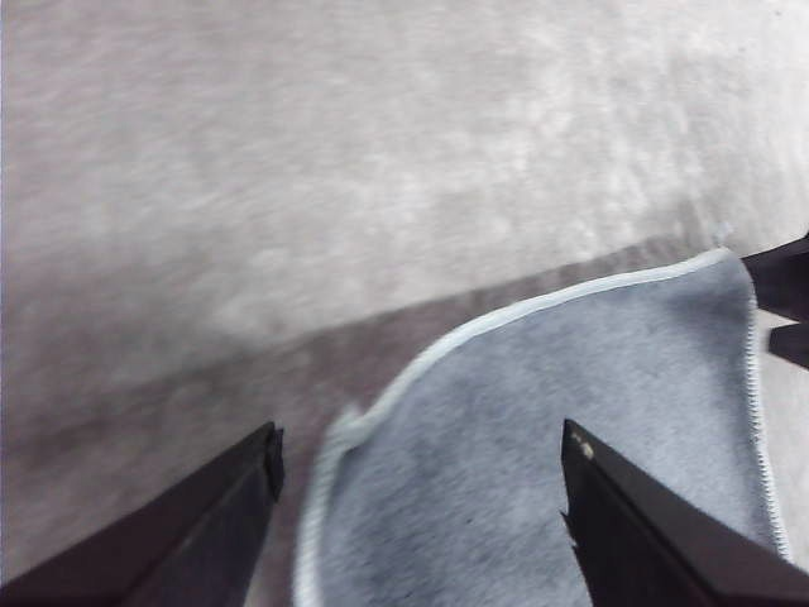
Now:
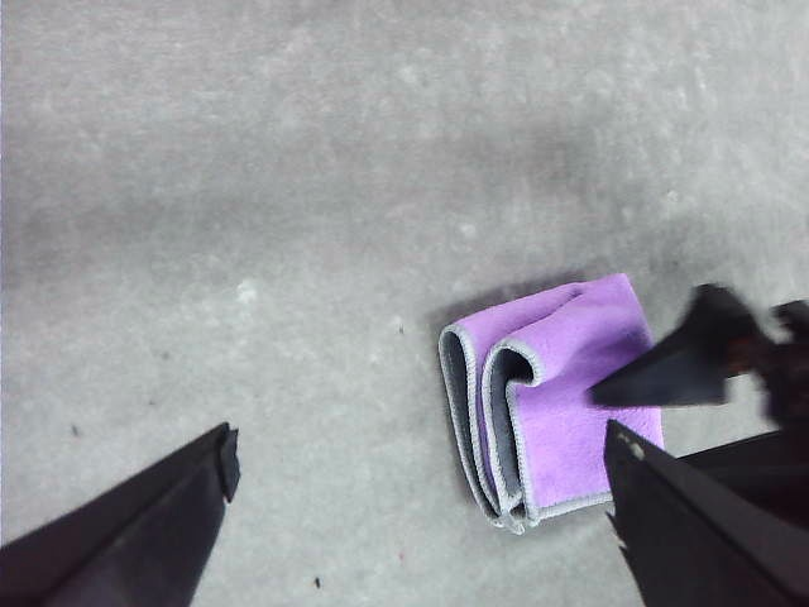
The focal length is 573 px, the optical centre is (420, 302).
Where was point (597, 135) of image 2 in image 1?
[584, 332]
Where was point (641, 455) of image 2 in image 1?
on the gripper
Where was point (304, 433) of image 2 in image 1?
out of view
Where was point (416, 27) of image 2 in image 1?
[250, 204]
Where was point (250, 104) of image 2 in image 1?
out of view
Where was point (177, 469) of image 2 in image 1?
on the gripper
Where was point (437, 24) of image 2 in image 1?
[297, 191]
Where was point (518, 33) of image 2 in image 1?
[449, 183]
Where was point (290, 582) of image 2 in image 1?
out of view
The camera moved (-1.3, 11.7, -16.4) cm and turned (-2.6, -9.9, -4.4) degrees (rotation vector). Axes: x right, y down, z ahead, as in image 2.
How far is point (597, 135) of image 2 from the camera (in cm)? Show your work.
Same point in image 1: (584, 332)
Lens distortion: small
Without the rotation = (584, 332) rotated by (2.6, 9.9, 4.4) degrees = (695, 324)
Shift in y = 324 - 135 = 189 px
Pixels from centre = 324 - 302 = 22 px
Depth = (focal length × move down - pixels from centre × move ahead) / shift = (573 × 11.7 - 22 × (-16.4)) / 189 = (6704.1 - (-360.8)) / 189 = 7064.9 / 189 = 37.4 cm
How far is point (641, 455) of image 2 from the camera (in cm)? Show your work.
Same point in image 1: it moves with the camera, so can't triangulate
Estimated depth ≈ 11.0 cm
